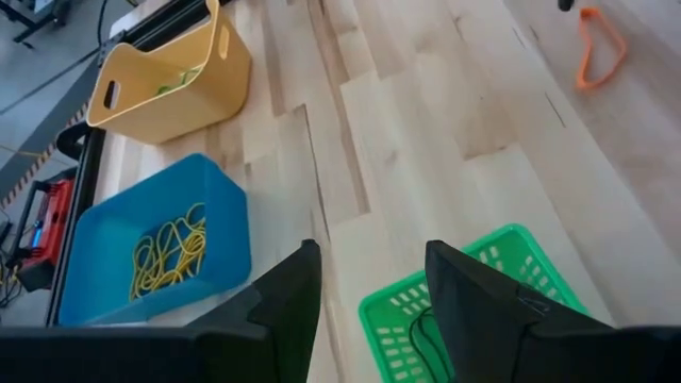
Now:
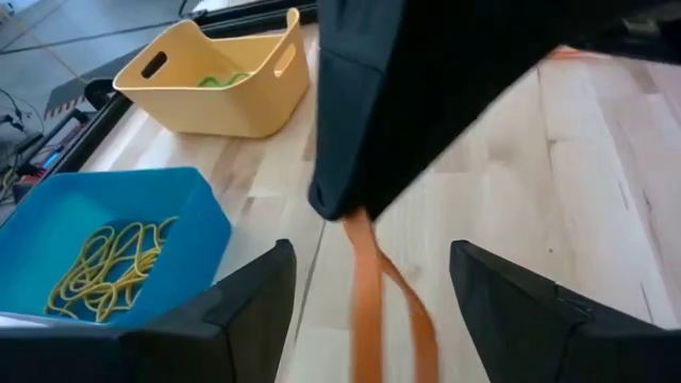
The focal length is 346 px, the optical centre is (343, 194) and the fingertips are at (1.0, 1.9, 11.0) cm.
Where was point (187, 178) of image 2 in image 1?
[197, 163]
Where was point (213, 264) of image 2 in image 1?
[244, 224]
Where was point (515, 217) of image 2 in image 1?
[449, 85]
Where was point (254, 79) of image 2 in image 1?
[207, 67]
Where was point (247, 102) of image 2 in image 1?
[210, 89]
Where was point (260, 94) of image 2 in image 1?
[216, 78]
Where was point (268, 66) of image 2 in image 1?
[214, 51]
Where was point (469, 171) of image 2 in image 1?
[406, 68]
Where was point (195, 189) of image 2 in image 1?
[208, 167]
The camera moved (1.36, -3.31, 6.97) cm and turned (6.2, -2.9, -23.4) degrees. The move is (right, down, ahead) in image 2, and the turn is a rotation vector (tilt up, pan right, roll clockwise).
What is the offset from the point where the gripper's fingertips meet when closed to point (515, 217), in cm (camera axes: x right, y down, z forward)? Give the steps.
In image 1: (449, 85)
Lens distortion: small
With the camera's turn undone = (449, 85) rotated by (-6.2, 2.9, 23.4) degrees = (493, 176)
Shift in y = 176 - 217 = -41 px
Pixels from centre = 176 - 194 = -18 px
Depth = (focal length * move down - pixels from centre * move ahead) / shift = (346 * (-3.31) - (-18) * 6.97) / (-41) = (-1145.26 - (-125.46)) / (-41) = -1019.8 / (-41) = 24.9 cm
Right of the camera = (x - centre x) * depth / focal length = (515 - 343) * 24.9 / 346 = 12.4 cm
Down from the camera = (y - centre y) * depth / focal length = (217 - 194) * 24.9 / 346 = 1.7 cm
From the fingertips = (right, down, depth) - fingertips = (12.4, 1.7, 24.9) - (1.0, 1.9, 11.0) = (11.4, -0.2, 13.9) cm
Would the fingertips close on that exact spot? no
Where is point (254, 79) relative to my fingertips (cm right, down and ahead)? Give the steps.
In image 1: (207, 67)
Lens distortion: small
With the camera's turn undone = (207, 67) rotated by (-6.2, 2.9, 23.4) degrees = (282, 71)
Shift in x = 282 - 254 = 28 px
Pixels from centre = 282 - 343 = -61 px
Depth = (focal length * move right - pixels from centre * move ahead) / shift = (346 * 1.36 - (-61) * 6.97) / 28 = (470.56 - (-425.17)) / 28 = 895.73 / 28 = 32.0 cm
Right of the camera = (x - centre x) * depth / focal length = (254 - 343) * 32.0 / 346 = -8.2 cm
Down from the camera = (y - centre y) * depth / focal length = (79 - 194) * 32.0 / 346 = -10.6 cm
From the fingertips = (right, down, depth) - fingertips = (-8.2, -10.6, 32.0) - (1.0, 1.9, 11.0) = (-9.2, -12.5, 21.0) cm
Would the fingertips close on that exact spot? no
